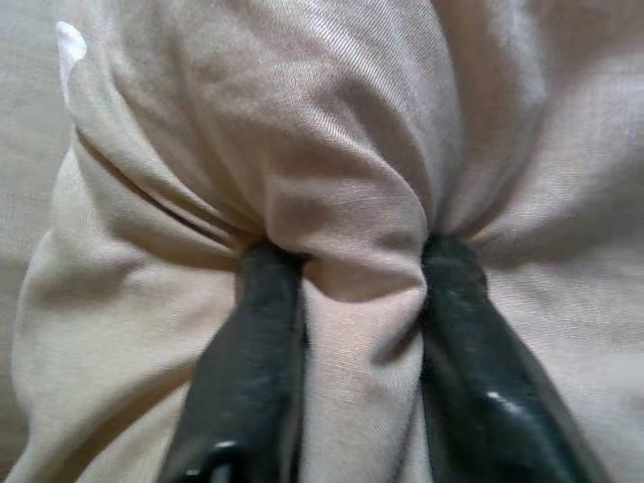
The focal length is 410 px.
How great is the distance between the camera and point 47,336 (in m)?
0.101

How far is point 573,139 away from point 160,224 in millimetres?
90

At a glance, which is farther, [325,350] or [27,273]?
[27,273]

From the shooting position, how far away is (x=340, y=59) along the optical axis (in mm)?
61

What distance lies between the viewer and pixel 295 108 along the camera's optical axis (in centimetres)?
6.2

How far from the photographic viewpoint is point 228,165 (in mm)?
79

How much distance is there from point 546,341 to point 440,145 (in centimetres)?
5.1

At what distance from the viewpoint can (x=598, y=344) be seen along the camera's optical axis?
88 millimetres

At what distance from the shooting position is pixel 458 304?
0.226ft

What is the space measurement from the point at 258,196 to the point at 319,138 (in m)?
0.021

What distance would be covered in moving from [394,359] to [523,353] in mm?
20

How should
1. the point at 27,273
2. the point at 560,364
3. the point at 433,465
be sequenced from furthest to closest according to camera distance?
1. the point at 27,273
2. the point at 560,364
3. the point at 433,465

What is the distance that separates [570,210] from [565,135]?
1.5 cm

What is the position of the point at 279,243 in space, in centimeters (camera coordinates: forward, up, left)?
(7.9, 0.0, 0.9)

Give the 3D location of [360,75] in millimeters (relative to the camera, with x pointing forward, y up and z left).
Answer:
(62, 26, -6)

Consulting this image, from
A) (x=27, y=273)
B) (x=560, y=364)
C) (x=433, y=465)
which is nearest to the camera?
(x=433, y=465)

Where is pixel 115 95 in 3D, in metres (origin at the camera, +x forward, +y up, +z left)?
(0.093, 0.034, 0.048)

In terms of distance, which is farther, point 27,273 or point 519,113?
point 27,273

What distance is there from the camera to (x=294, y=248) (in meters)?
0.076

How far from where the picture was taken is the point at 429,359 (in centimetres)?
6.7

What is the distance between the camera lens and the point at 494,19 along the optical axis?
0.066 m
